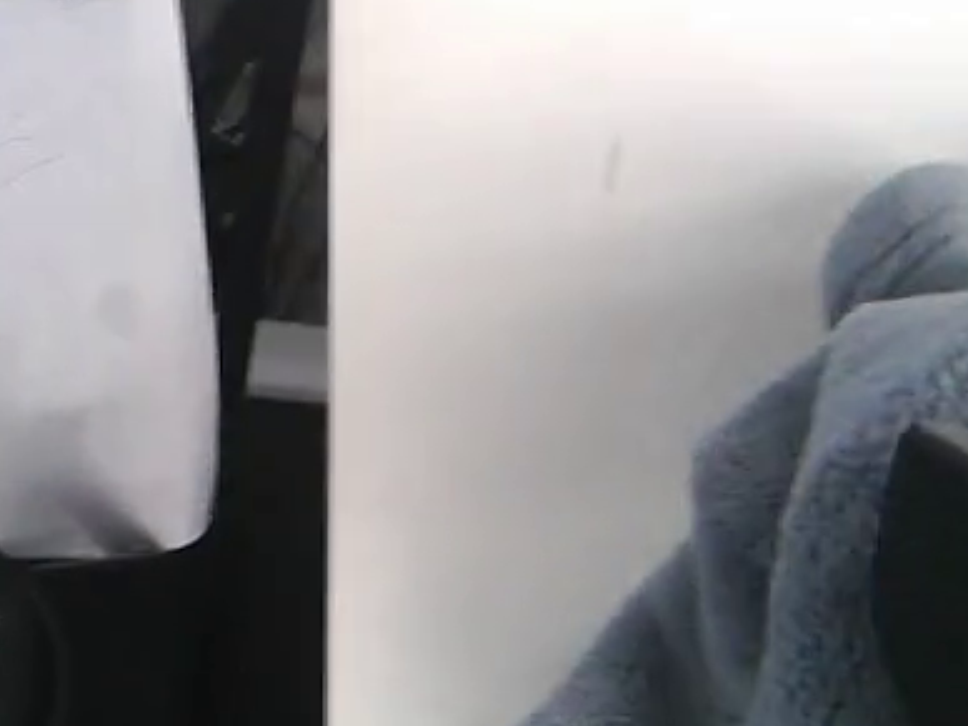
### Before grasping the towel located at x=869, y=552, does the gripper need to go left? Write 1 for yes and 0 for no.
0

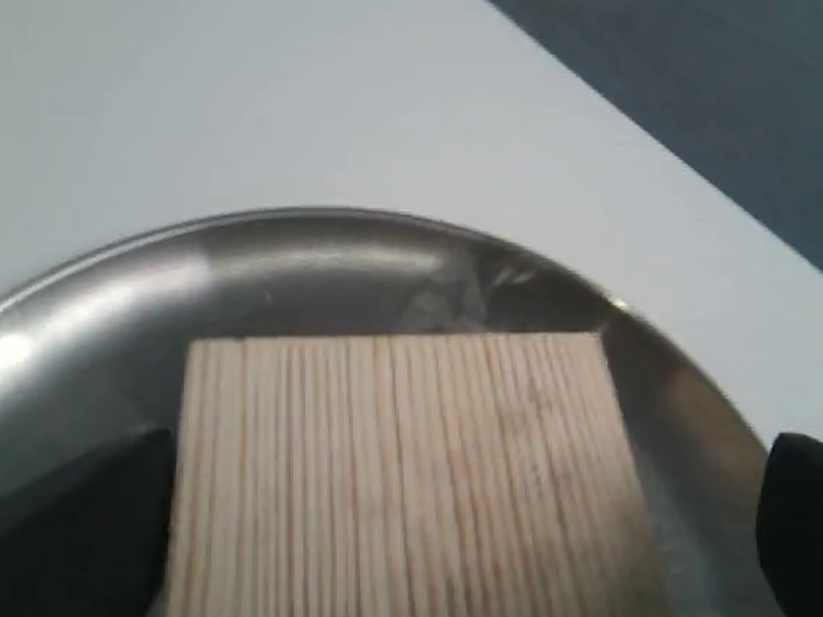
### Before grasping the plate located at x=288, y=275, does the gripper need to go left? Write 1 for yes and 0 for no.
1

